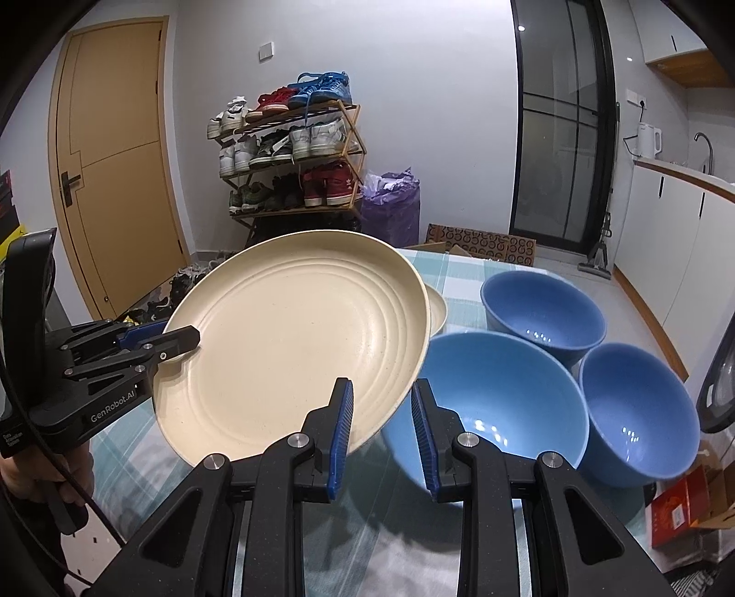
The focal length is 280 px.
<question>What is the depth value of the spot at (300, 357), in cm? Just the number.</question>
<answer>17.1</answer>
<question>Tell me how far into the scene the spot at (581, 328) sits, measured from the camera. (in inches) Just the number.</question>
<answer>12.1</answer>
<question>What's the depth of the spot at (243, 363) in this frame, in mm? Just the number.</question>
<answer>171</answer>
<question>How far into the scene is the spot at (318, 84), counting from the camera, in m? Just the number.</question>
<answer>0.829</answer>
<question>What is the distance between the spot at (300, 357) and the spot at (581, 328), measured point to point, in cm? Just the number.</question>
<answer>34.8</answer>
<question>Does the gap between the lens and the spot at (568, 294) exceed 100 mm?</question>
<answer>yes</answer>
